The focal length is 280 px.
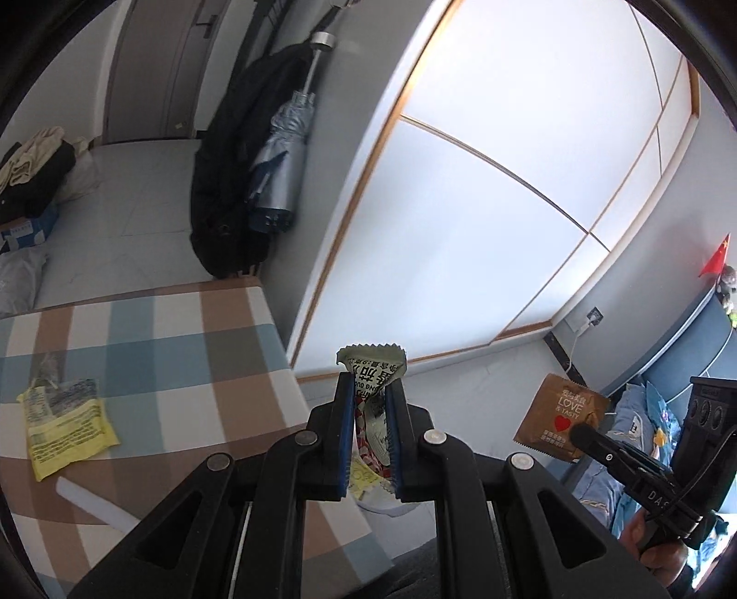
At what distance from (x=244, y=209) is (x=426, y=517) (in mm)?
831

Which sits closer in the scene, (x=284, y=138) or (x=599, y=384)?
(x=284, y=138)

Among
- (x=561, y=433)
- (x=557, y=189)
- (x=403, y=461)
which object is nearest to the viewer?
(x=403, y=461)

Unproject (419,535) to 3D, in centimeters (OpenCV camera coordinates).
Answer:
(13.8, 58.0, 57.5)

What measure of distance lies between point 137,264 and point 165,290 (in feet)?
2.501

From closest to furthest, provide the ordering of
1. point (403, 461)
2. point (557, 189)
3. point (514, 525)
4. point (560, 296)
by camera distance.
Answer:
point (514, 525)
point (403, 461)
point (557, 189)
point (560, 296)

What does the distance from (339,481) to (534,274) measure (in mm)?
821

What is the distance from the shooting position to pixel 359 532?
208mm

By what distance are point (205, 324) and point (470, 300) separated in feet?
1.881

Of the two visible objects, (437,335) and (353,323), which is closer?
(353,323)

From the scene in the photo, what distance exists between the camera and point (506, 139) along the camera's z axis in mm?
312

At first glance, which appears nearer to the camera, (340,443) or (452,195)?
(340,443)

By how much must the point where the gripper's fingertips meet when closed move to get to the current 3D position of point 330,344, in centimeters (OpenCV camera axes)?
(-7.2, 2.5, 42.7)

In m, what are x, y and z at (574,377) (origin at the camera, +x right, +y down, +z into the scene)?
(1.224, 0.371, 1.327)

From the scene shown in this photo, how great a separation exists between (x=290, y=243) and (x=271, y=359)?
0.720 ft

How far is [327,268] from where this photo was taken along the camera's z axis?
1.266 feet

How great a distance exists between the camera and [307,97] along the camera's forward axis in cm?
32.9

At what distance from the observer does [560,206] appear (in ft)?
1.614

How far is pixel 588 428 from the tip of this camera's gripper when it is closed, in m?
0.173

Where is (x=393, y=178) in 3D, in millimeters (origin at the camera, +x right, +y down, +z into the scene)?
(31, -162, 310)

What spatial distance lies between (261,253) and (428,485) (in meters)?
0.519

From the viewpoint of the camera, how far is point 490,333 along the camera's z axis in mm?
940

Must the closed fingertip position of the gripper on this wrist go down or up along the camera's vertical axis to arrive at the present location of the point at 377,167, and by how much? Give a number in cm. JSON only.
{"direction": "up", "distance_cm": 20.0}

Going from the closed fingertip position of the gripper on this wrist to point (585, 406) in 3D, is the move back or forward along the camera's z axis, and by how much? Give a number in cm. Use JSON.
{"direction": "forward", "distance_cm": 2.7}

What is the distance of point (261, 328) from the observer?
1.047 feet

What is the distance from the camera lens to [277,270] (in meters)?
0.508

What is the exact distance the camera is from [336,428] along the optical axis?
8.3cm
